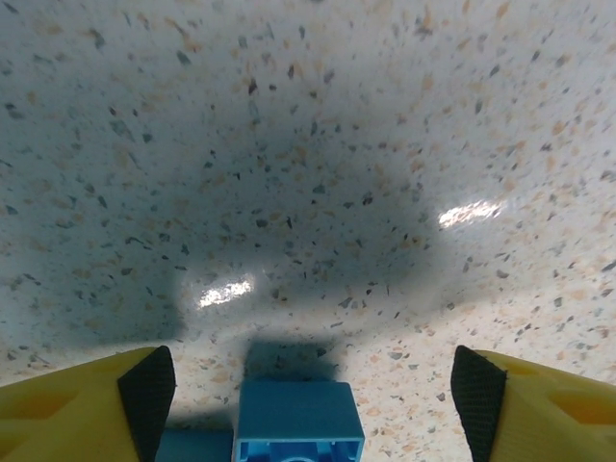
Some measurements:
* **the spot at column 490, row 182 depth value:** 9.6 centimetres
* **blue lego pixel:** column 299, row 424
